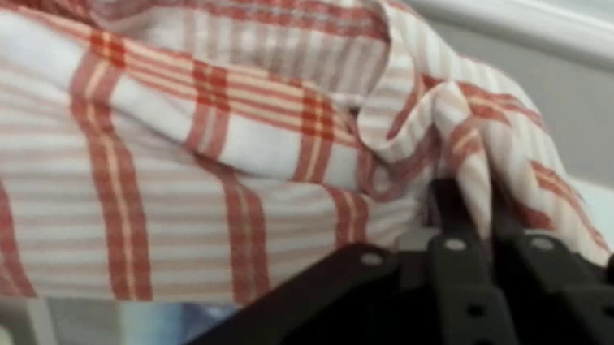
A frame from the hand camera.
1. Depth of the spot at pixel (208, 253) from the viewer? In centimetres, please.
Around 17.3 centimetres.
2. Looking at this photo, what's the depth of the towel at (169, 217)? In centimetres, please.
The depth is 17.0 centimetres.
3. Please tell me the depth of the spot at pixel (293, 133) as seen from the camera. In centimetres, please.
Roughly 16.6 centimetres.
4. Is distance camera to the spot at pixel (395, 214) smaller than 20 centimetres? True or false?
True.
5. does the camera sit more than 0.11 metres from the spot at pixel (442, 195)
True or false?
True.
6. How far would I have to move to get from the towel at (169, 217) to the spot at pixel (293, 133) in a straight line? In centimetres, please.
It's about 4.2 centimetres.
